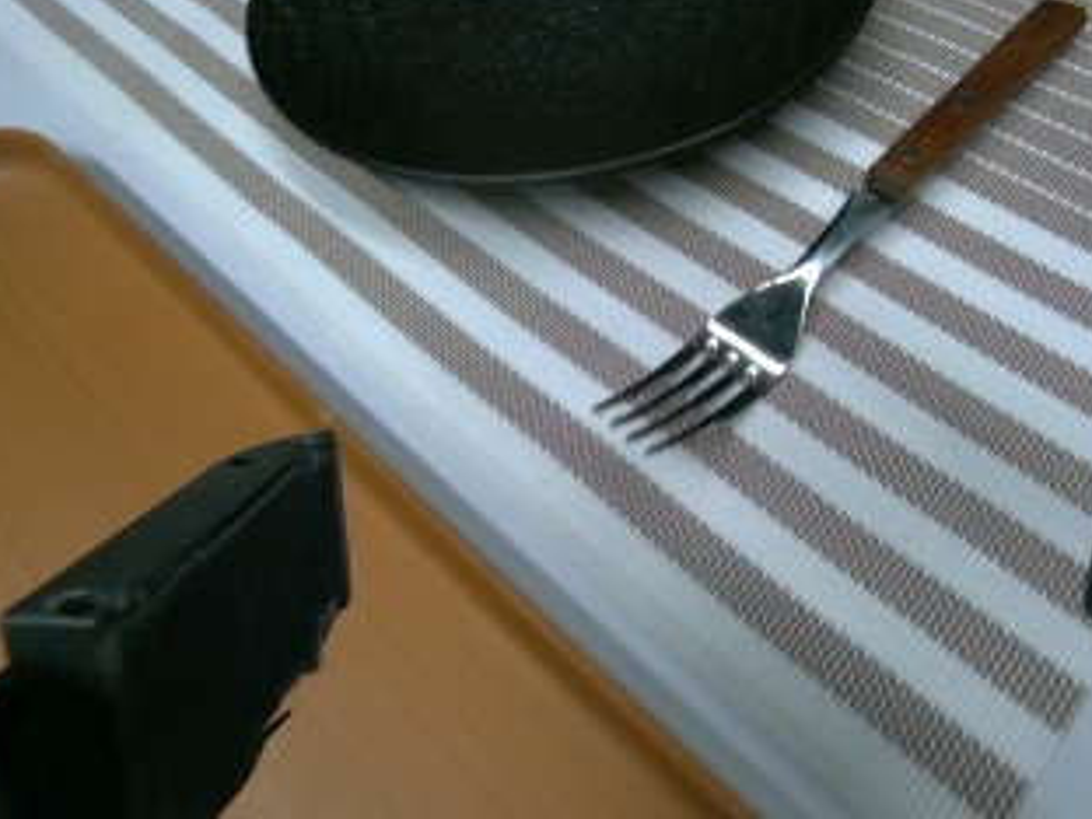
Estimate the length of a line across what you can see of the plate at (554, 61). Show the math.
True size ≈ 16.6 cm
Edges: (260, 80), (813, 80)
Size in pixels = 813 - 260 = 553 px
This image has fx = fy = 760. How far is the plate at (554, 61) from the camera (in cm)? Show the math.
Distance from the camera = focal length · true size / size in pixels = 760 · 16.6 / 553 = 22.8 cm
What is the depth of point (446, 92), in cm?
24.1
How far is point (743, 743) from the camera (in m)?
0.153
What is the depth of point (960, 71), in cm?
24.1
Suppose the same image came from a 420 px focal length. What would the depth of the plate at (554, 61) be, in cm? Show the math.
Distance from the camera = focal length · true size / size in pixels = 420 · 16.6 / 553 = 12.6 cm
